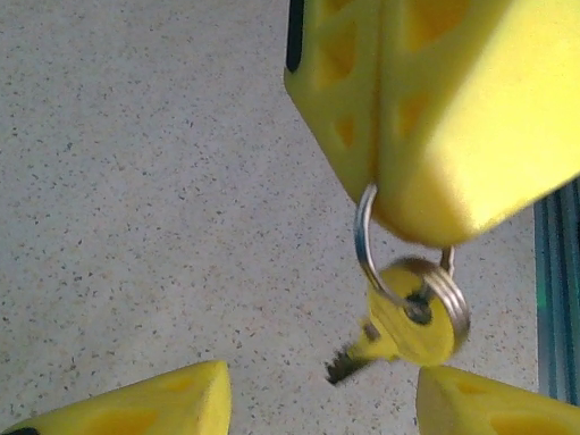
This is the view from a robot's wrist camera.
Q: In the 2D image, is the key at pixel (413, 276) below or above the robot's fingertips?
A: above
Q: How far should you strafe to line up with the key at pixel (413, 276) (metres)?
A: right by 0.016
